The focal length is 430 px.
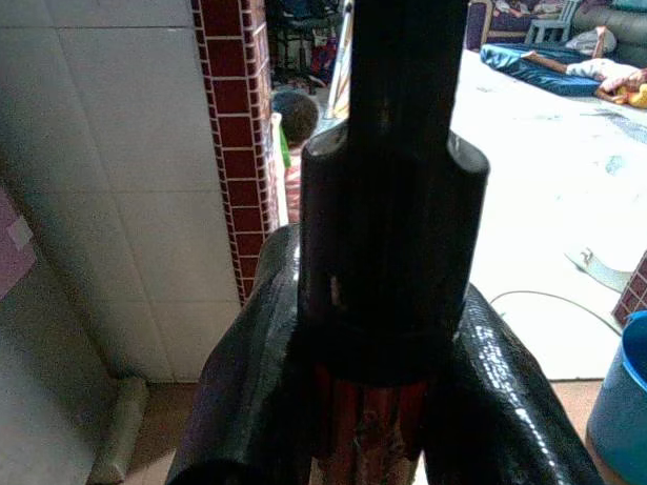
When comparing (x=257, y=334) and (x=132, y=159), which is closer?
(x=257, y=334)

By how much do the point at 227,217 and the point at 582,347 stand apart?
3.019 ft

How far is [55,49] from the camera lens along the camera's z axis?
1.875 ft

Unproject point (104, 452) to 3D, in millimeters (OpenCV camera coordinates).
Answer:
(-405, 390, 800)

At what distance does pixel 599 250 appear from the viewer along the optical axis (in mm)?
1275

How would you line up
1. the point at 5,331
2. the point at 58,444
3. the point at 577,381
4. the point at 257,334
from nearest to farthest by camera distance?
1. the point at 257,334
2. the point at 5,331
3. the point at 58,444
4. the point at 577,381

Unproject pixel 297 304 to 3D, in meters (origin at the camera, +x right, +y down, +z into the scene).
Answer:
(-0.004, 0.009, 0.066)

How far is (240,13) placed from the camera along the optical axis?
0.538 meters

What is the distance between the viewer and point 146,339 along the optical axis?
0.905 meters

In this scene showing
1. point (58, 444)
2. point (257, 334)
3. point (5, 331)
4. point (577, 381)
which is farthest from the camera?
point (577, 381)

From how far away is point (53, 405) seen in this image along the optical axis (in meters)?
0.665

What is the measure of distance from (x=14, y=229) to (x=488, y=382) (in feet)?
2.245

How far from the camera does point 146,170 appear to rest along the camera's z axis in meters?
0.676

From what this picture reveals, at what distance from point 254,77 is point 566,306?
1044 millimetres

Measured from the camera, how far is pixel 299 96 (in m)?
1.339

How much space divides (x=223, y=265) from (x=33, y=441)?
37.3cm

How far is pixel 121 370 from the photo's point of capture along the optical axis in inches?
37.80

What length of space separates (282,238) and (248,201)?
2.026 feet

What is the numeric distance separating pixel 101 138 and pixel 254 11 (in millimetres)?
293

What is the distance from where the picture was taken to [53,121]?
63.0 centimetres

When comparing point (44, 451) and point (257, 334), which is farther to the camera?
point (44, 451)

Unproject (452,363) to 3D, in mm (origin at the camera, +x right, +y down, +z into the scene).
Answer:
(18, 17, 61)

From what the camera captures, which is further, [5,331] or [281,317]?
[5,331]
